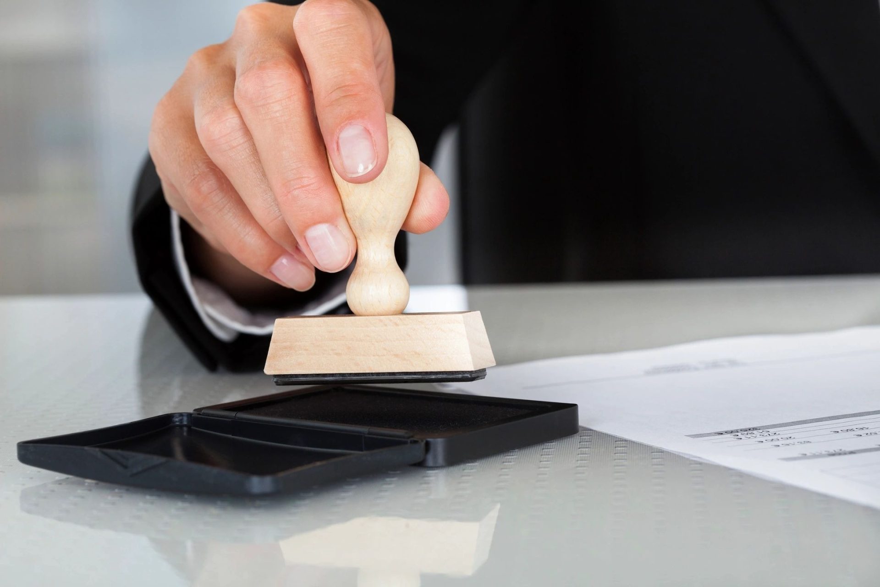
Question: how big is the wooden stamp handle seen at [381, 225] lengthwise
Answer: roughly 0.054m

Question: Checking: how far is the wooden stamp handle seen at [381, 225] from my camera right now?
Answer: roughly 0.346m

